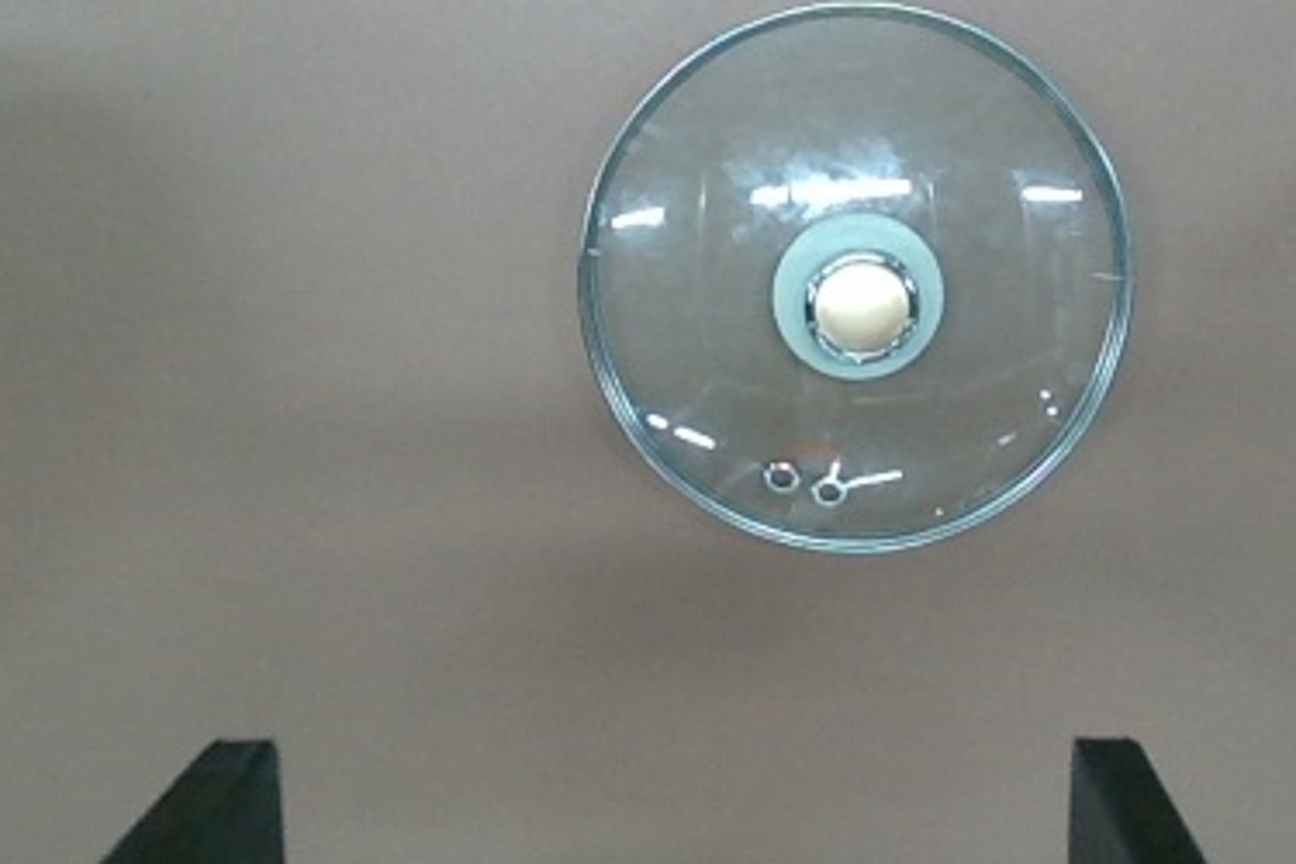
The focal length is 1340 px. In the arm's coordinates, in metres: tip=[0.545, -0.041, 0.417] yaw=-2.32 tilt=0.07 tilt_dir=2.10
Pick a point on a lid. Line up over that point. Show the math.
Lid: pixel (858, 267)
Spot straight below the gripper: (759, 259)
Error right in the picture ≈ 0.040 m
Error up in the picture ≈ 0.003 m
Picture right, in the arm's axes = (cos(yaw), sin(yaw)) = (cos(-2.32), sin(-2.32)) = (-0.681, -0.732)
Picture up, in the arm's axes = (-sin(yaw), cos(yaw)) = (0.732, -0.681)
Move = error right · picture right + error up · picture up = 0.040 · (-0.681, -0.732) + 0.003 · (0.732, -0.681) = (-0.025, -0.031) m
New position = tip + move = (0.545, -0.041) + (-0.025, -0.031) = (0.520, -0.072) m
Length of the move = √((-0.025)² + (-0.031)²) = 0.040 m
Lined up before moving (within 0.02 m)? 0.040 ≥ 0.02, so no
